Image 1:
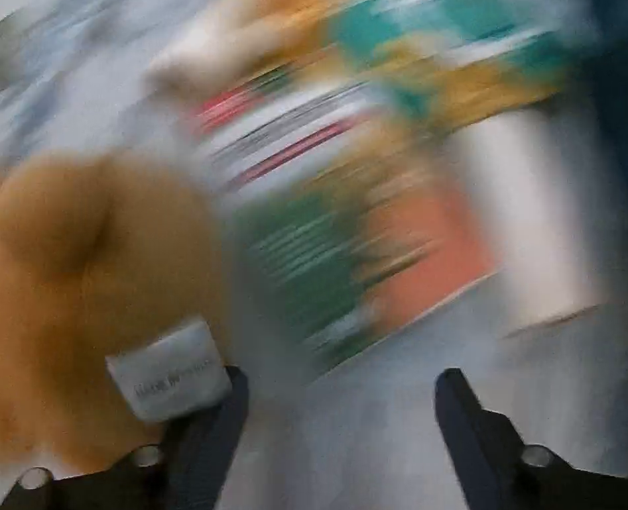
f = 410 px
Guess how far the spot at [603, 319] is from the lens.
approx. 0.169 meters
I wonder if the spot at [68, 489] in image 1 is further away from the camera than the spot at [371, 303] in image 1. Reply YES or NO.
NO
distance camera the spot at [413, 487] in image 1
approx. 0.152 meters
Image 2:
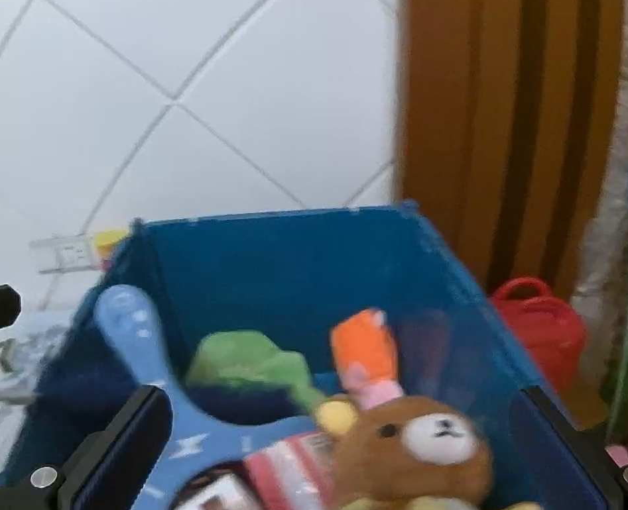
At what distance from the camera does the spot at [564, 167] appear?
approx. 0.730 meters
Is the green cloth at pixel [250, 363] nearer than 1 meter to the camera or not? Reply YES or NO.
YES
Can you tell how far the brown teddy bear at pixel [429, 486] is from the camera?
approx. 0.226 meters
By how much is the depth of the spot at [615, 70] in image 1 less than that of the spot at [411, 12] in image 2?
0.452 meters
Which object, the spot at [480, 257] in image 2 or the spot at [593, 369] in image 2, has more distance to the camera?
the spot at [593, 369] in image 2
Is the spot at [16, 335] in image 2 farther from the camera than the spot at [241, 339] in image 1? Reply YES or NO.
YES
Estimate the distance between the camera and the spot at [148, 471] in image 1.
approx. 0.073 meters
